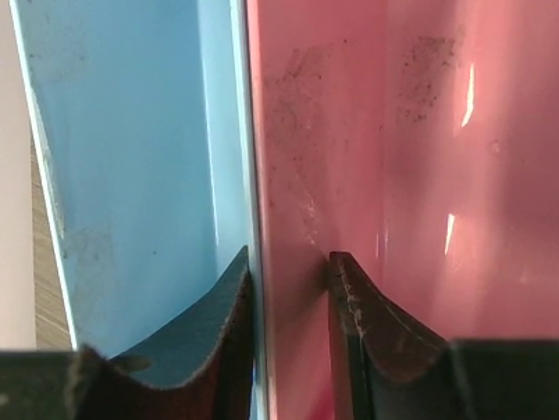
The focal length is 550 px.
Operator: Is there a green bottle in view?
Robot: No, there is no green bottle in view.
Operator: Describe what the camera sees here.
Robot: A blue plastic container and a pink plastic container sit side by side, seen from close up. Both have dark scuffs or smudges on their surfaces. Dark gripper fingers reach in from the bottom of the view, around the walls where the two containers meet.
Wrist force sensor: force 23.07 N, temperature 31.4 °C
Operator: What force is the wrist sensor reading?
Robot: The wrist sensor is reading a force of 23.07 N.
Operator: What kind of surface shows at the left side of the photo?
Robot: A narrow strip of brownish, wood-like surface shows there.
Operator: From the camera, how far is the spot at x=544, y=34, in m?
Robot: Its depth is about 0.138m.
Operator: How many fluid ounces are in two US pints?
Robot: 32 fluid ounces
